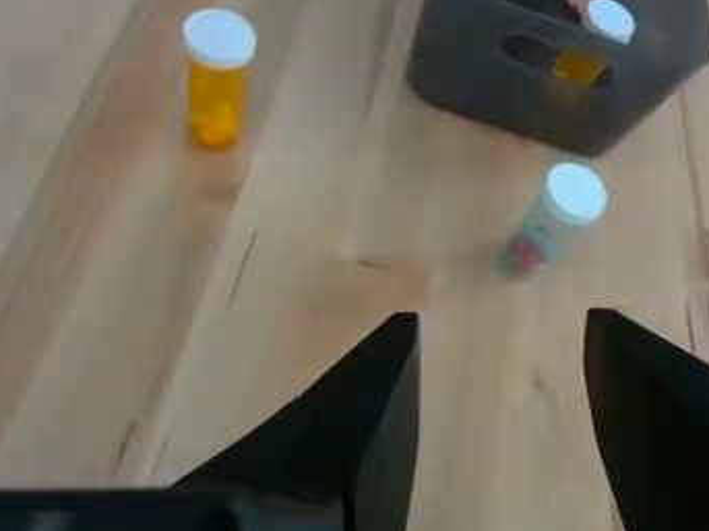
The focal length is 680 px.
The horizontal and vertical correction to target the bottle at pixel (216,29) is ten centimetres to the left and four centimetres up.
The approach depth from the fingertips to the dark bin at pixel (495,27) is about twenty-two centimetres.
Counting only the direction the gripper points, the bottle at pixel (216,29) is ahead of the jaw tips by seventeen centimetres.
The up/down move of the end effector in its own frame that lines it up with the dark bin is four centimetres up.
